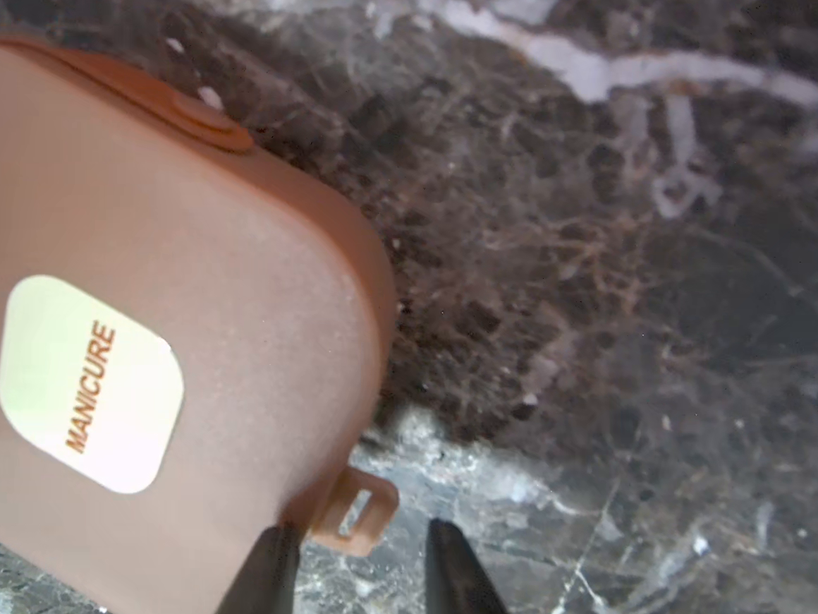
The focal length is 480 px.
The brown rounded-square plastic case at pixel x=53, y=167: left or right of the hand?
left
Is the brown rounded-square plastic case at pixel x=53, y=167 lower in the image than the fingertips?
no
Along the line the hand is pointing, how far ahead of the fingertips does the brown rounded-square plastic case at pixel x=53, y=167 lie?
approx. 21 millimeters
